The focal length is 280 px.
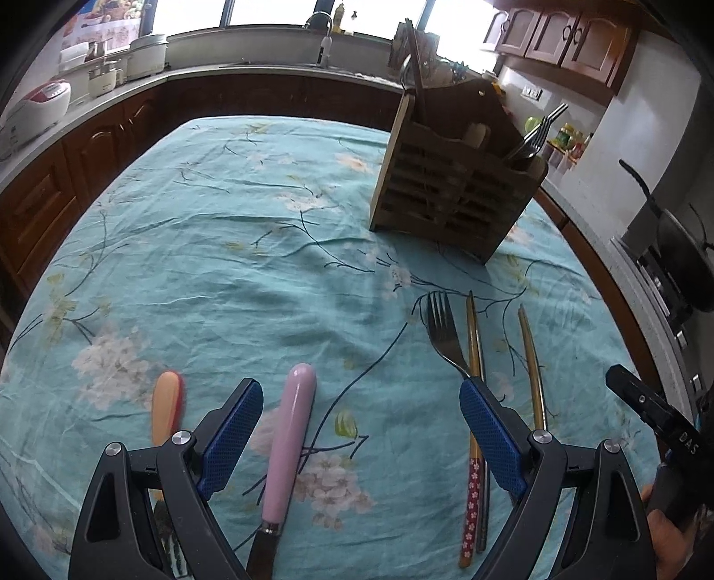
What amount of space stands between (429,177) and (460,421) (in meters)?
0.199

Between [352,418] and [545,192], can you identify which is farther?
[545,192]

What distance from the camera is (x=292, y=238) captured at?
0.758ft

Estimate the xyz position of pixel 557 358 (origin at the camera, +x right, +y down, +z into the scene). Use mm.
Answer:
(202, 54, 227)

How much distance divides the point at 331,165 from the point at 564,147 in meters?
1.251

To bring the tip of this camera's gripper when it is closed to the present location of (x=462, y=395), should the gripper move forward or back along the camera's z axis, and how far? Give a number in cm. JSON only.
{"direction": "back", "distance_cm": 1.9}

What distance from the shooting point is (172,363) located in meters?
0.142

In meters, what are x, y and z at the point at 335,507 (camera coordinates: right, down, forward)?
(-0.014, 0.109, 0.120)

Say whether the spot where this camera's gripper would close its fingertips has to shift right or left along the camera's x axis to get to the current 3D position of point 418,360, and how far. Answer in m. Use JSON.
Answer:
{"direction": "right", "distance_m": 0.041}

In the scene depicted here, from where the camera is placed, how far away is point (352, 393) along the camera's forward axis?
6.46 inches

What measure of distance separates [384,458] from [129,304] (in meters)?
0.208

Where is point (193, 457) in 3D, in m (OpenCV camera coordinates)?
(-0.049, 0.045, 0.060)

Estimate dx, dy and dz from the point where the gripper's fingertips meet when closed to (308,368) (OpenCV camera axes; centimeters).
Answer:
(-3.1, 0.3, 3.2)

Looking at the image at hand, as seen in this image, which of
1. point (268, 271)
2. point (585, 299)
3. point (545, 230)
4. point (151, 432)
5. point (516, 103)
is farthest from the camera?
point (516, 103)

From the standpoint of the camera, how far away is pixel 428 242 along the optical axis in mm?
277

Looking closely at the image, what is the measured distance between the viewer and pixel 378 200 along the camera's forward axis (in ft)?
0.801

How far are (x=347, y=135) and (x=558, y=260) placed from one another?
16.55 inches

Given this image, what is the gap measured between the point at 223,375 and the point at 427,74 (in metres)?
1.776

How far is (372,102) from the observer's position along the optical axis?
3.330ft

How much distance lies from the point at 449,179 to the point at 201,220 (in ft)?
0.760

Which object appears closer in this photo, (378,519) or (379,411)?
(378,519)

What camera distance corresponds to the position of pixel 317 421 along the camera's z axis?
0.148 m

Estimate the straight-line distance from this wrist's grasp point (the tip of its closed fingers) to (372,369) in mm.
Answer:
48

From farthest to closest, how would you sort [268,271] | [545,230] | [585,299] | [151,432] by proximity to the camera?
[545,230] → [585,299] → [268,271] → [151,432]

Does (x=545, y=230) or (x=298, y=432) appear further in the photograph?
(x=545, y=230)

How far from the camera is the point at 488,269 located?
282mm

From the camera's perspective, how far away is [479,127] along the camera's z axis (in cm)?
19.1
